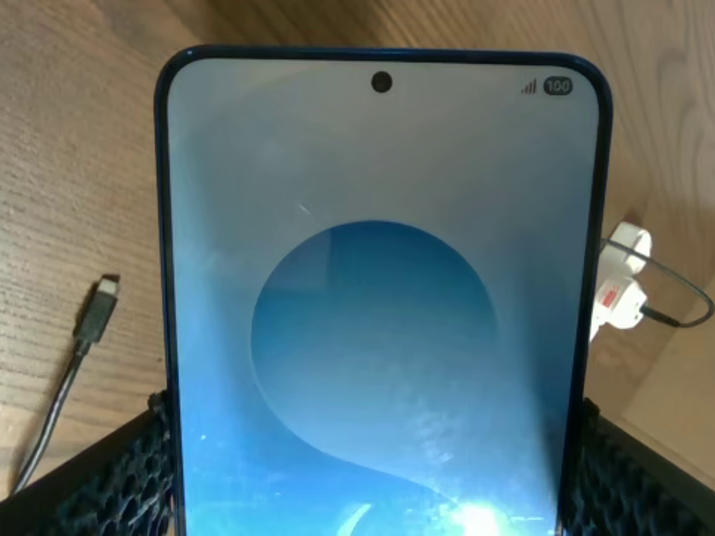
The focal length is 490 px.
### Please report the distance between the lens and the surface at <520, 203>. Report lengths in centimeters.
Approx. 7.9 cm

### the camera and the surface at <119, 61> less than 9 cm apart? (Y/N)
N

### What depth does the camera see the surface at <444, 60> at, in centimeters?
Approx. 7.6 cm

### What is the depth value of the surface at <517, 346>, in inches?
Approx. 3.3 in

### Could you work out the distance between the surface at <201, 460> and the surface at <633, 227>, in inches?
Approx. 21.1 in

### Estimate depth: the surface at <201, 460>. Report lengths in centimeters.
Approx. 8.9 cm

